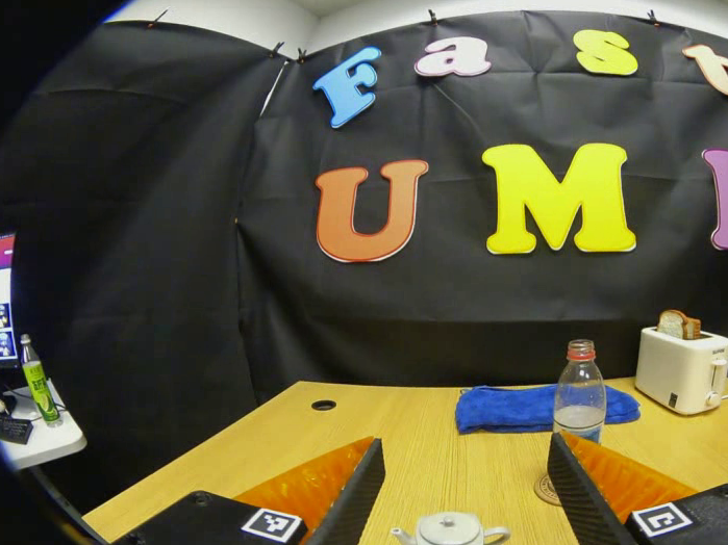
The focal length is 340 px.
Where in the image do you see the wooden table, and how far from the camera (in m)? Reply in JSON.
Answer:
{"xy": [450, 445], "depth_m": 0.436}

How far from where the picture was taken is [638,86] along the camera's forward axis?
21.12 inches

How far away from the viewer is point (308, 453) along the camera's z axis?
442 mm

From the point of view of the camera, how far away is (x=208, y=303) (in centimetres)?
86.4

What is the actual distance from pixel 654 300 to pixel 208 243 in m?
1.141

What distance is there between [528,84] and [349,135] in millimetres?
522

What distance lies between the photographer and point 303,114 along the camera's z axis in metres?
0.991

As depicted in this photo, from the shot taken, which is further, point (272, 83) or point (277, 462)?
point (272, 83)

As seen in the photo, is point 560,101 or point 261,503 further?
point 560,101

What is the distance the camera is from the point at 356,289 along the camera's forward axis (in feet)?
2.633

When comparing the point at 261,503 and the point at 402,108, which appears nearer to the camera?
the point at 261,503

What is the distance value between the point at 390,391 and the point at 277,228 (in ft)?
1.911

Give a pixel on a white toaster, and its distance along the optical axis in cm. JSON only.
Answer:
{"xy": [684, 371], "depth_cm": 32.2}

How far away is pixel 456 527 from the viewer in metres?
0.178

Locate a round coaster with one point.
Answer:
(546,490)

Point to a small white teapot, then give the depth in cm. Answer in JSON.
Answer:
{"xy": [450, 540], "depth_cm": 16.4}

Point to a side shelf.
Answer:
(39, 440)

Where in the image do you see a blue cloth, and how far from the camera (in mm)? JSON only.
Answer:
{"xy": [533, 408], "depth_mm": 467}

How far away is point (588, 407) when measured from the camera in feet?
0.766

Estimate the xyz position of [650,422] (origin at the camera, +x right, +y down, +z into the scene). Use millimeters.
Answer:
(450, 280, 338)

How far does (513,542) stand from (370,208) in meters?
0.808

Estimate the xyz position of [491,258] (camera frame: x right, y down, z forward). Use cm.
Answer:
(27.0, -3.8, 67.8)

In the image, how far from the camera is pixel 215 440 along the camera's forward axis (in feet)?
1.563
